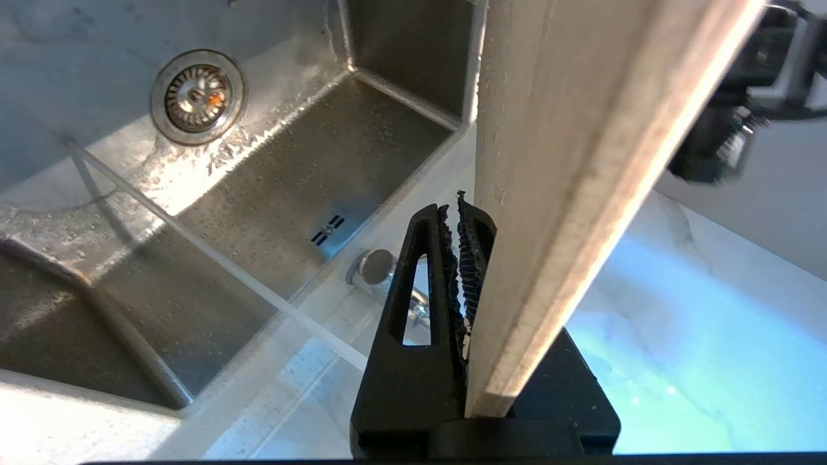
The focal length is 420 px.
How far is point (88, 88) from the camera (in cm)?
38.9
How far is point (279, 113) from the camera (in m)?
0.596
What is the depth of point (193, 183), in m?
0.538
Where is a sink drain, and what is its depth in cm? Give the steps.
Location: (196, 102)
Endpoints: (190, 144), (204, 50)
Size in the image = √((204 − 190)² + (144 − 50)²) = 95 px
Physical size ≈ 11.4 cm
Depth = focal length × physical size / size in the image = 420 × 11.4 / 95 = 50.4 cm
